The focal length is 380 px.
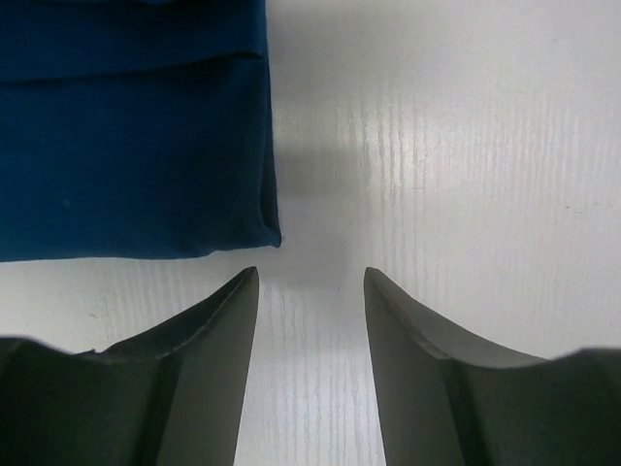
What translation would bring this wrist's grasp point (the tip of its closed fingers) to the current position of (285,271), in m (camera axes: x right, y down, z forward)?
(-0.011, -0.002, 0.025)

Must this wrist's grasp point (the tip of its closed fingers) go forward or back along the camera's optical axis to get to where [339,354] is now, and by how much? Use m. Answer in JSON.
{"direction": "forward", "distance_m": 0.037}

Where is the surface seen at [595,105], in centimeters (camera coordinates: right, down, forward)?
(12.0, -5.6, 15.8)

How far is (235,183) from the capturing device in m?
0.15

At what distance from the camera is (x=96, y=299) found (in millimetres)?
177

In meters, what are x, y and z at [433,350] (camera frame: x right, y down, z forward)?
(0.023, 0.022, 0.073)

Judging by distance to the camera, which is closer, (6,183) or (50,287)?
(6,183)

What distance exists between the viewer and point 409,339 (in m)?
0.08

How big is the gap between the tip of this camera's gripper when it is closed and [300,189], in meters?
0.04

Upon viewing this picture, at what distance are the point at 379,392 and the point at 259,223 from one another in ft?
0.27

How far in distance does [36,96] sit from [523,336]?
0.23 m

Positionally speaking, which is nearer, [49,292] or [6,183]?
[6,183]

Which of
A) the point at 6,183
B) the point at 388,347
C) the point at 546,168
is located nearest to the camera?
the point at 388,347

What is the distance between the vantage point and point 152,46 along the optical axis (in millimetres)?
131

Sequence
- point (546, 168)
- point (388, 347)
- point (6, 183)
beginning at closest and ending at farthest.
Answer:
1. point (388, 347)
2. point (6, 183)
3. point (546, 168)

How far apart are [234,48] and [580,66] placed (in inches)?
5.50

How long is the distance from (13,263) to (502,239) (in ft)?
0.74

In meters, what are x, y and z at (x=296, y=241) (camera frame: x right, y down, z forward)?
(-0.007, 0.001, 0.171)

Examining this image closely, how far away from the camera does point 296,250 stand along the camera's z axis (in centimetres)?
17.2

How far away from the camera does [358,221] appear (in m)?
0.17

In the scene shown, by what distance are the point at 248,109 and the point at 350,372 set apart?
13.2 cm

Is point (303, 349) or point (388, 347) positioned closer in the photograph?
point (388, 347)

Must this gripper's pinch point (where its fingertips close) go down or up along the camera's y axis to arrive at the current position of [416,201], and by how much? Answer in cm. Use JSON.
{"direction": "up", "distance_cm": 3.4}

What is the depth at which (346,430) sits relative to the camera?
19.9cm

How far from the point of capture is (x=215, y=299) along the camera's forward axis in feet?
0.36

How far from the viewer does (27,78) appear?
0.436 ft

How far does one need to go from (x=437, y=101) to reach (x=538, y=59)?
0.04 metres
